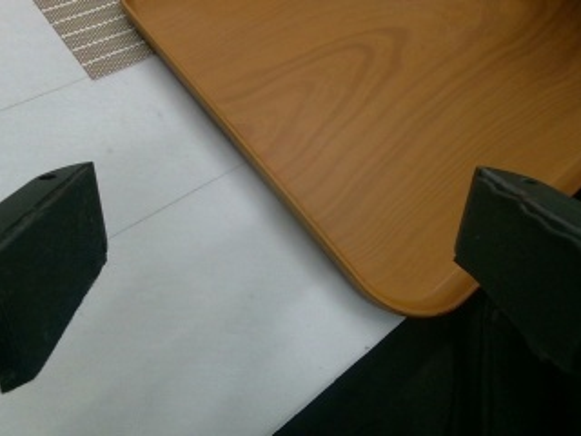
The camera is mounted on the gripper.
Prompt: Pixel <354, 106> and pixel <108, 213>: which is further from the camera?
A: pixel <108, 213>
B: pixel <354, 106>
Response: B

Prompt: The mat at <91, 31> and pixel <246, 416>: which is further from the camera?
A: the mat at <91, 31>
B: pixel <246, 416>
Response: A

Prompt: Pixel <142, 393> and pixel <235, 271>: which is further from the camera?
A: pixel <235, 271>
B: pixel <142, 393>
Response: A

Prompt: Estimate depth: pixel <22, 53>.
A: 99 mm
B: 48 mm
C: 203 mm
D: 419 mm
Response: C

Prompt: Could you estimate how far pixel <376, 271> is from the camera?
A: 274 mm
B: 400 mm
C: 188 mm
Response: C

